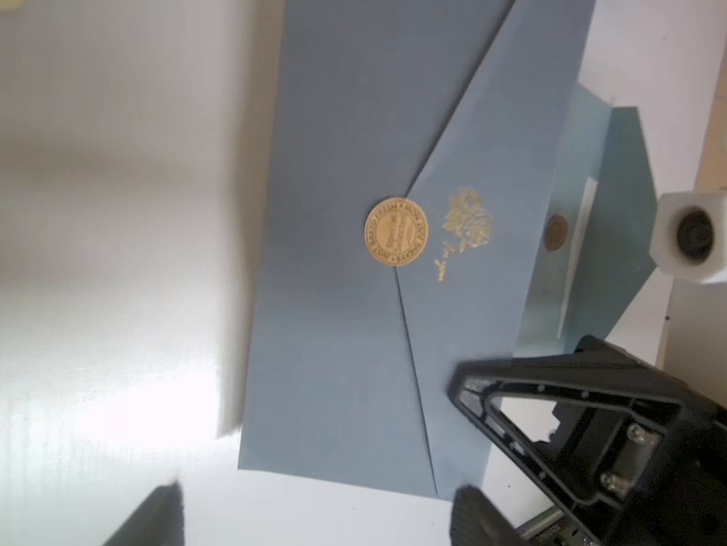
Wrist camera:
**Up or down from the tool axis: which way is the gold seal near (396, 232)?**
up

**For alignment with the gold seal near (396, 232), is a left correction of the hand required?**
no

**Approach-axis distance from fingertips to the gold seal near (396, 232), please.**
~92 millimeters

